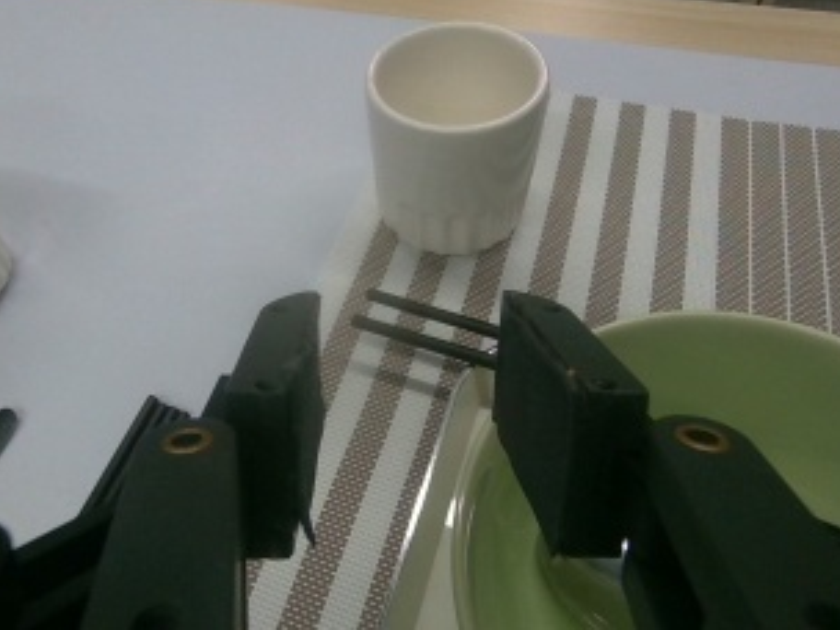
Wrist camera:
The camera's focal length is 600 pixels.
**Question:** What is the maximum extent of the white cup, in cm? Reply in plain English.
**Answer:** Judging from the image, the white cup is about 8.7 centimeters long.

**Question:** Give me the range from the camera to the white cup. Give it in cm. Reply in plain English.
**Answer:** From the viewpoint of this photo, the white cup is 19.2 centimeters away.

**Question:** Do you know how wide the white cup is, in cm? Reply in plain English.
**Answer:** In reality, the white cup is 5.7 centimeters wide.

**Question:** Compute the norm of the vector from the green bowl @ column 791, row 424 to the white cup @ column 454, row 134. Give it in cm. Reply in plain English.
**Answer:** The white cup lies at a distance from the green bowl of about 12.3 centimeters.

